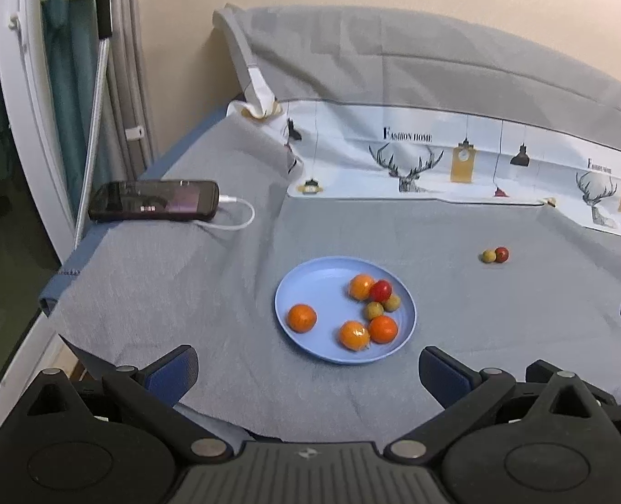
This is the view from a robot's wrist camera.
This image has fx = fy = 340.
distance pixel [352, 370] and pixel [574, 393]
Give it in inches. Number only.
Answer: 13.8
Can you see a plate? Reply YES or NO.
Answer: YES
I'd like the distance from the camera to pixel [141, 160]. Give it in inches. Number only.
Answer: 32.8
